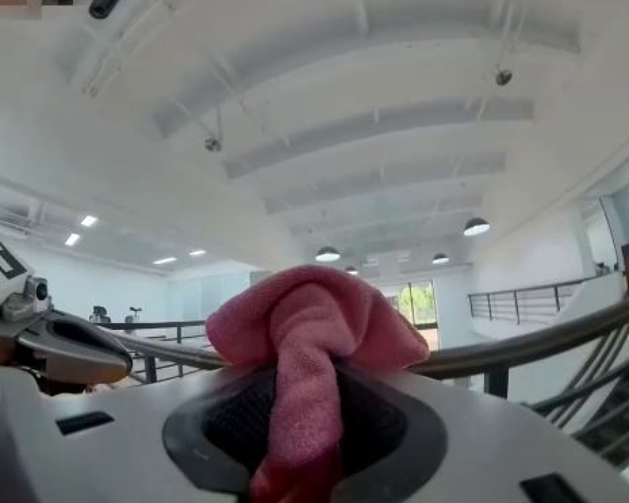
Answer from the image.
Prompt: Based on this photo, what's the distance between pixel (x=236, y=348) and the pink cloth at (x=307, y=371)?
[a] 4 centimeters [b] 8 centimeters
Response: a

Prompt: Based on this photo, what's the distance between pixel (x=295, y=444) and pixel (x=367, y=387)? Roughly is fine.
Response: 4 centimeters

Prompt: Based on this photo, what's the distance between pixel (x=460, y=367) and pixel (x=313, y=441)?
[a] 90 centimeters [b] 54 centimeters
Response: b

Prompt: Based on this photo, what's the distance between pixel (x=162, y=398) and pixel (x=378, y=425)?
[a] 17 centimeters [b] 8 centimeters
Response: b

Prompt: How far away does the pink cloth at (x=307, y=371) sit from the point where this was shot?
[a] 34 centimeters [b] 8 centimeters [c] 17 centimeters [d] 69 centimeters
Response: b

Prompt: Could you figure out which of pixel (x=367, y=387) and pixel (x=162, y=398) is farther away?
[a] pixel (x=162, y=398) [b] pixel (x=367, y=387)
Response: b

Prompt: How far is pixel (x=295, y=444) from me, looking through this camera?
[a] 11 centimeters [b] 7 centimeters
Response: b

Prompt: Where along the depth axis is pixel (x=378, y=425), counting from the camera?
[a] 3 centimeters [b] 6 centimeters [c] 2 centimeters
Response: b

